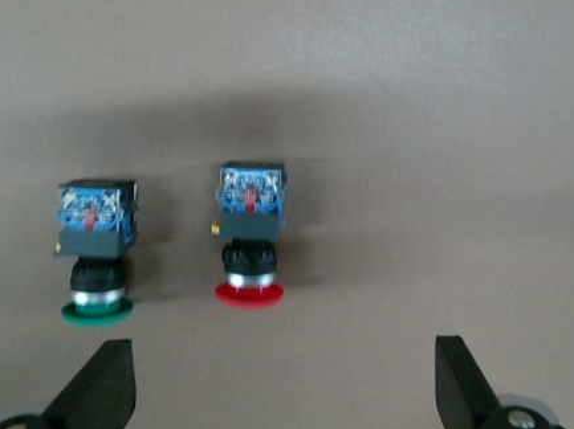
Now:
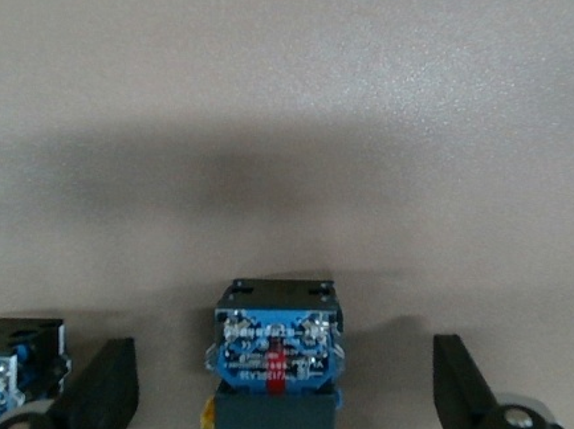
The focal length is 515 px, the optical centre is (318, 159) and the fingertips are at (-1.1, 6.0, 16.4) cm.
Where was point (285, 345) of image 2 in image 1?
[255, 188]
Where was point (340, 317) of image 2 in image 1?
[284, 175]
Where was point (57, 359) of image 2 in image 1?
[133, 201]
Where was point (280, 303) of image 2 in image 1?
[254, 167]
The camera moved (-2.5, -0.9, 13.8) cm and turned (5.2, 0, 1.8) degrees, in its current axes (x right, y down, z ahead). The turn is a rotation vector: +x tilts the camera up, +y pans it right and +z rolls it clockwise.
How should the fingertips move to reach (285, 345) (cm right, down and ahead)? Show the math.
Same point in image 1: (255, 188)
Lens distortion: small
Without the rotation = (255, 188) rotated by (-5.2, 0, -1.8) degrees = (256, 237)
Disparity in y = 237 - 345 = -108 px
Pixels from centre = 237 - 159 = 78 px
Depth = (focal length * move down - pixels from centre * move ahead) / disparity = (515 * (-0.9) - 78 * 13.8) / (-108) = (-463.5 - 1076.4) / (-108) = -1539.9 / (-108) = 14.3 cm
Right of the camera = (x - centre x) * depth / focal length = (285 - 318) * 14.3 / 515 = -0.9 cm
Down from the camera = (y - centre y) * depth / focal length = (345 - 159) * 14.3 / 515 = 5.2 cm
From the fingertips = (right, down, depth) - fingertips = (-0.9, 5.2, 14.3) - (-1.1, 6.0, 16.4) = (0.2, -0.8, -2.1) cm
Between the fingers? maybe
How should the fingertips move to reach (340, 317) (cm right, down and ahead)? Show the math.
Same point in image 1: (284, 175)
Lens distortion: small
Without the rotation = (284, 175) rotated by (-5.2, 0, -1.8) degrees = (285, 223)
Disparity in y = 223 - 317 = -94 px
Pixels from centre = 223 - 159 = 64 px
Depth = (focal length * move down - pixels from centre * move ahead) / disparity = (515 * (-0.9) - 64 * 13.8) / (-94) = (-463.5 - 883.2) / (-94) = -1346.7 / (-94) = 14.3 cm
Right of the camera = (x - centre x) * depth / focal length = (340 - 318) * 14.3 / 515 = 0.6 cm
Down from the camera = (y - centre y) * depth / focal length = (317 - 159) * 14.3 / 515 = 4.4 cm
From the fingertips = (right, down, depth) - fingertips = (0.6, 4.4, 14.3) - (-1.1, 6.0, 16.4) = (1.7, -1.6, -2.1) cm
Between the fingers? maybe
